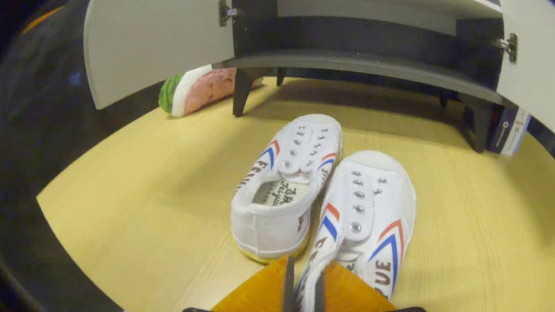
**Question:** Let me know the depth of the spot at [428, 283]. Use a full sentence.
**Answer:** The distance between the lens and the spot at [428, 283] is 12.1 cm.

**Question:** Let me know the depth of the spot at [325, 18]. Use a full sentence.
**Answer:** The distance between the lens and the spot at [325, 18] is 44.9 cm.

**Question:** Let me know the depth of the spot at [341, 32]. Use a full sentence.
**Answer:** The distance between the lens and the spot at [341, 32] is 45.9 cm.

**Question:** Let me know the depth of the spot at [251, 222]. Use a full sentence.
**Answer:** The distance between the lens and the spot at [251, 222] is 14.0 cm.

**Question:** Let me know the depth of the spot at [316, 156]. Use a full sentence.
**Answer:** The distance between the lens and the spot at [316, 156] is 22.5 cm.

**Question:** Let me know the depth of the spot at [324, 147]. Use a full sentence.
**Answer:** The distance between the lens and the spot at [324, 147] is 24.0 cm.

